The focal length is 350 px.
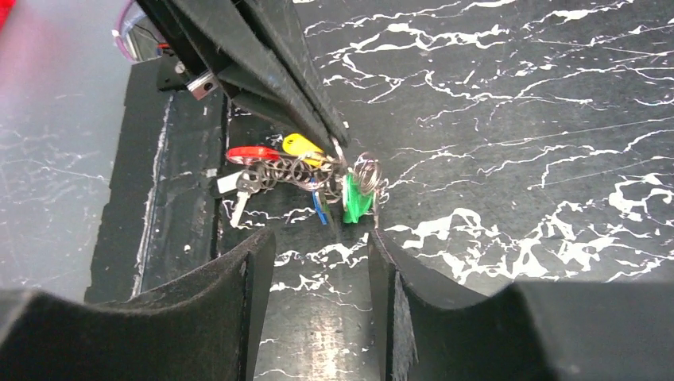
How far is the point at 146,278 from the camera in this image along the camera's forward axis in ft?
0.981

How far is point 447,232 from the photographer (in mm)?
264

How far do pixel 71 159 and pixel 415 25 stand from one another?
397 mm

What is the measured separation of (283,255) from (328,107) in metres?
0.150

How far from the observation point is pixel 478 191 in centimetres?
27.1

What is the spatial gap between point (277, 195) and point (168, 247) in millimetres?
110

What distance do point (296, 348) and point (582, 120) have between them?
289 mm

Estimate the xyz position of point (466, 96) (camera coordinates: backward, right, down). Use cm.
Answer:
(-30.8, 11.6, -8.8)

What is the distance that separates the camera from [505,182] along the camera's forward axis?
270mm

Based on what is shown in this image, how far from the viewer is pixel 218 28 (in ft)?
0.486

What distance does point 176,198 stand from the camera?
32.8 centimetres

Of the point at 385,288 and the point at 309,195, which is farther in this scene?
the point at 309,195

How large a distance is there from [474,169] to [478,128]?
0.040m

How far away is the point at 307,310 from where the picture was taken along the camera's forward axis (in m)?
0.261

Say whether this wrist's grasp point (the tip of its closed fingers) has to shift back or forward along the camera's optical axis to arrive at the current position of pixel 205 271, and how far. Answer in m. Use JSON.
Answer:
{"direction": "back", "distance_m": 0.055}

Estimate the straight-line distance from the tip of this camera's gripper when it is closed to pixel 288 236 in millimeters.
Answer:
144

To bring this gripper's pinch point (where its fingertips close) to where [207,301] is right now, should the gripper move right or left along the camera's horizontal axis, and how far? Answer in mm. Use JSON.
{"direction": "left", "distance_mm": 19}

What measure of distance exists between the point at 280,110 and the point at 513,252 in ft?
0.627

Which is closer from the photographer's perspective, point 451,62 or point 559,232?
point 559,232

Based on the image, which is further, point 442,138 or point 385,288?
point 442,138

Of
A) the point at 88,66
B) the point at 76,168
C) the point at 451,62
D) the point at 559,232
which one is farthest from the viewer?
the point at 88,66

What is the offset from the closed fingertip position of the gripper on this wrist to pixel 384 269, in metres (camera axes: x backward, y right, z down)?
(0.051, 0.021, 0.004)

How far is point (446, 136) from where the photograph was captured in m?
0.296

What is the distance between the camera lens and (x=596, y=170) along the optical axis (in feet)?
0.854

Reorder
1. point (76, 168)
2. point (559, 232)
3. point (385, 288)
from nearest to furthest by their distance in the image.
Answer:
point (385, 288), point (559, 232), point (76, 168)

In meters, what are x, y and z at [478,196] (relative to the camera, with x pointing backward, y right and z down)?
(-0.270, 0.111, 0.002)

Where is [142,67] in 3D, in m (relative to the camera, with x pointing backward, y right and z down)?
(-0.411, -0.235, -0.152)
